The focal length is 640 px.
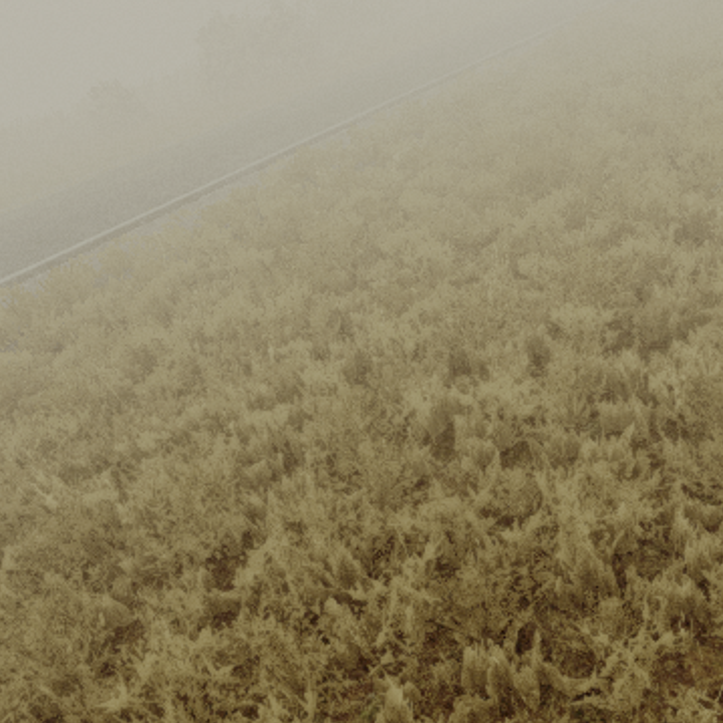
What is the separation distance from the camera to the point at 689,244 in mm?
6838

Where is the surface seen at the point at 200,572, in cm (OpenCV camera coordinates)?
(-109, 141, 442)

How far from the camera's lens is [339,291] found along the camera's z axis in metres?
7.71

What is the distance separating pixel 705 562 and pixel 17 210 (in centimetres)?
1855

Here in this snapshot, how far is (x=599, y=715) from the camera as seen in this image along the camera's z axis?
320 cm

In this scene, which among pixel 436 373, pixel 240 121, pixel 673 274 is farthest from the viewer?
pixel 240 121

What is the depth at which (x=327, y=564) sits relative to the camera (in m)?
4.16

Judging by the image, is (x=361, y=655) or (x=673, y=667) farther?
(x=361, y=655)

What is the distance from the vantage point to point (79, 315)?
27.8 feet

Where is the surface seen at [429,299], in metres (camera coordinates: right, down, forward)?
(0.66, -0.62, 6.19)

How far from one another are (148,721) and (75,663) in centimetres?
64

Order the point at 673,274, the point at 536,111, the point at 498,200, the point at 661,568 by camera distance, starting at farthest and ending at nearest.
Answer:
the point at 536,111 > the point at 498,200 > the point at 673,274 > the point at 661,568

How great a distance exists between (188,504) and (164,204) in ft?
34.2

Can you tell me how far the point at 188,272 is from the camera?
356 inches

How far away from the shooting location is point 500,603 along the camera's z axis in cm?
361

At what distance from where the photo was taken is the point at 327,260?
25.7ft

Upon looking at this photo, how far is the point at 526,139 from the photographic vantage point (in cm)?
1024

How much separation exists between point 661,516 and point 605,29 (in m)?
16.6

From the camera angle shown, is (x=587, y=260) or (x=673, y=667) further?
(x=587, y=260)

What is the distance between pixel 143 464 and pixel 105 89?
26.8 metres

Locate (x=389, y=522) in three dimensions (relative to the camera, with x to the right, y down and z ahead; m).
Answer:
(0.17, 0.98, 4.03)

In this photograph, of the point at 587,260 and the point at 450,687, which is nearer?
the point at 450,687

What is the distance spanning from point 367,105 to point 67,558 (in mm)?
15622
